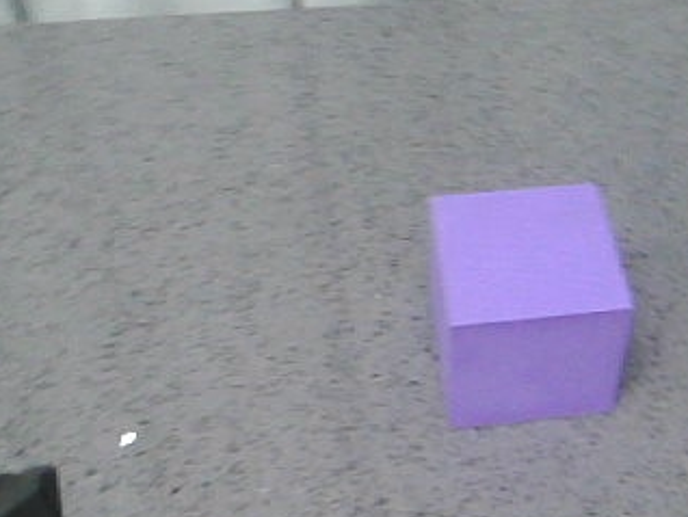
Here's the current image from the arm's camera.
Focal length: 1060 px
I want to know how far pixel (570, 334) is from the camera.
Roughly 0.343 meters.
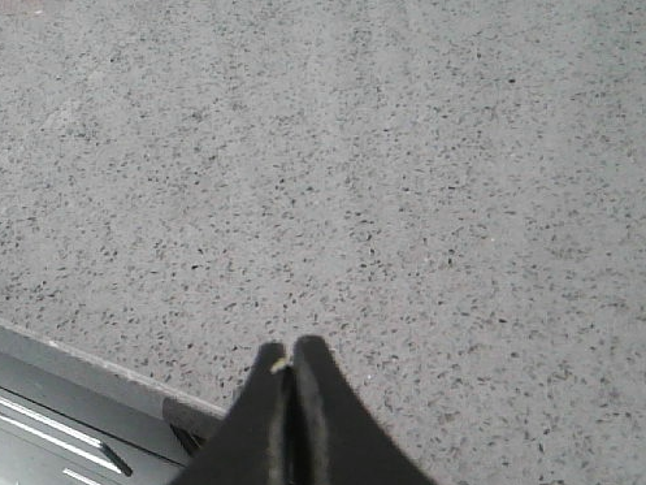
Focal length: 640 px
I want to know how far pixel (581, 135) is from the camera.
Roughly 0.312 meters.
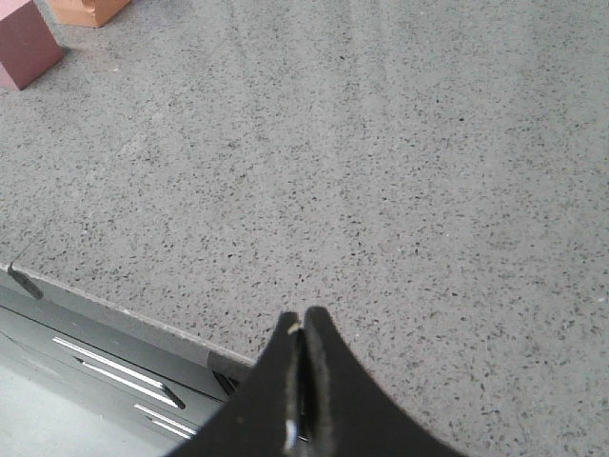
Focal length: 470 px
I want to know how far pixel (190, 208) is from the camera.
Roughly 0.318 meters.
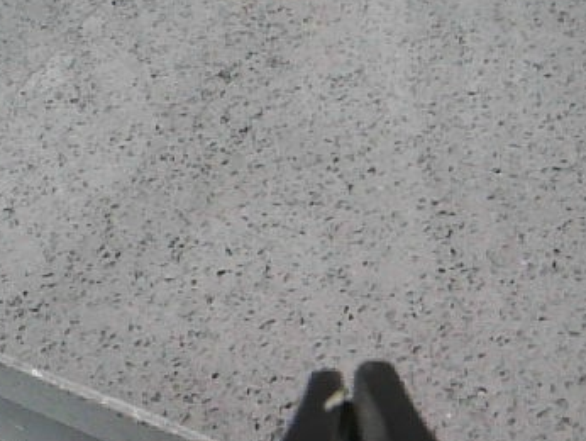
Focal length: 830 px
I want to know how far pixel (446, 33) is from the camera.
Roughly 0.347 meters.
